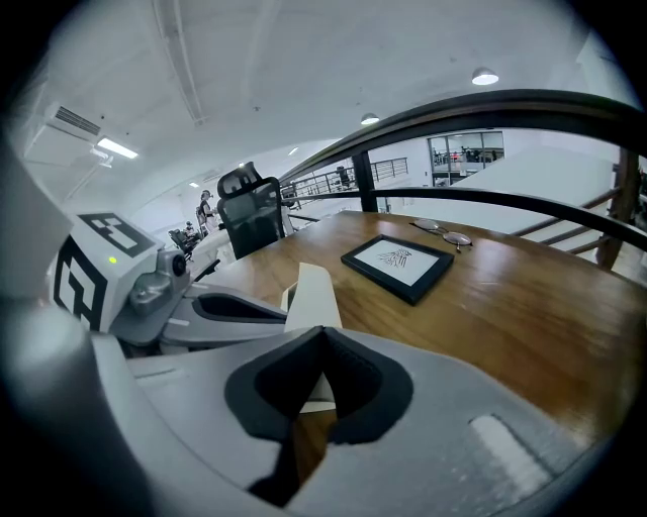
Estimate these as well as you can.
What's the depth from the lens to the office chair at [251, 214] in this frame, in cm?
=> around 94.7 cm
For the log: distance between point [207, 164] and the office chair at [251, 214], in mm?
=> around 3623 mm
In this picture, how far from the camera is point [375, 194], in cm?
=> around 56.0 cm
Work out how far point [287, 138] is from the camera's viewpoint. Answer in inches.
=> around 133.8 in
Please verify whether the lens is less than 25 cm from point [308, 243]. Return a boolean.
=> false
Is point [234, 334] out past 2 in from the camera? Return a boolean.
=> true
